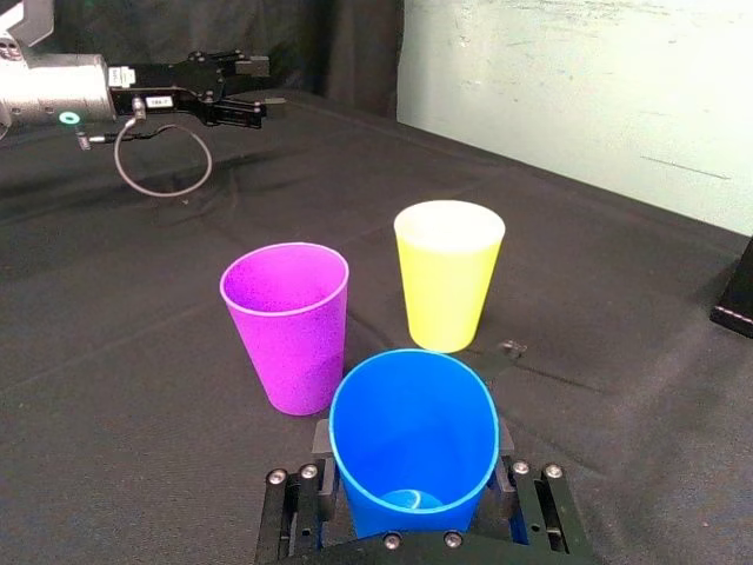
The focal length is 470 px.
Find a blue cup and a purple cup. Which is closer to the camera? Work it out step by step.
Blue cup: pixel (414, 424), depth ≈ 18.8 cm
Purple cup: pixel (284, 291), depth ≈ 26.5 cm
Comparison: 18.8 < 26.5
Answer: blue cup
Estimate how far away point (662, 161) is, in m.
0.677
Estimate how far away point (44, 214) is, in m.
0.478
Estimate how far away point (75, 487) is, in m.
0.228
